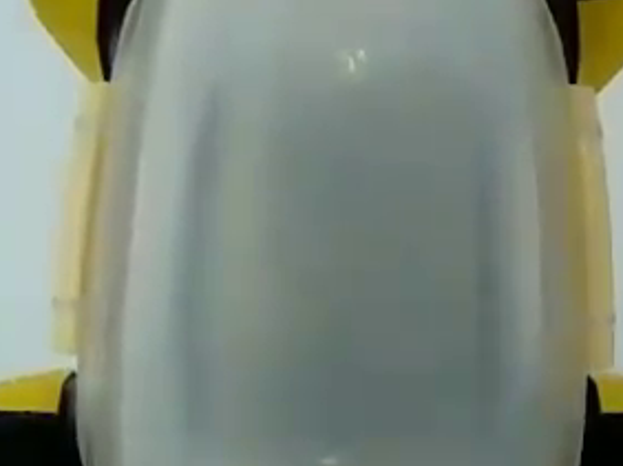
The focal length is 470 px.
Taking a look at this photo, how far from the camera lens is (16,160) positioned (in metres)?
0.18

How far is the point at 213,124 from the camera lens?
0.14 metres

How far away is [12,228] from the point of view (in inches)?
6.92

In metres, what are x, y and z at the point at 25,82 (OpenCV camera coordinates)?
(-0.139, -0.065, 0.186)

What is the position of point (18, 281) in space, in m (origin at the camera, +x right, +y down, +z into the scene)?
(-0.125, 0.025, 0.172)

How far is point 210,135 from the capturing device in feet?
0.46

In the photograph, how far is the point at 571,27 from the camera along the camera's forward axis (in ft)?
0.27

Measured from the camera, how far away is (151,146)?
0.14 meters

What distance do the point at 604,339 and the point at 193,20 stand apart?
7.24 inches

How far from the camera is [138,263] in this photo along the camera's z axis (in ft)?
0.45

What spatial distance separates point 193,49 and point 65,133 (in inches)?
3.20

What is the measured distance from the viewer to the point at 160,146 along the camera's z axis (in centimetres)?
13.8

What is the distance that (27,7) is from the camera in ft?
0.64

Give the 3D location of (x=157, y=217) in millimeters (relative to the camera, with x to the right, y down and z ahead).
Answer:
(-47, -4, 137)
